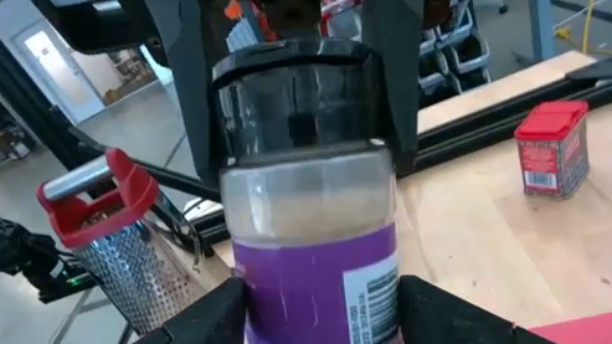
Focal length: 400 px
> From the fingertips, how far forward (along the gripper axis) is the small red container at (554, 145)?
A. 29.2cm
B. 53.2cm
A. 29.2cm
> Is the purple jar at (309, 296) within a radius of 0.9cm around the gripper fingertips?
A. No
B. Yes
A. No
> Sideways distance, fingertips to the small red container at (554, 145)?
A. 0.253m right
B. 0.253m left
A. 0.253m right
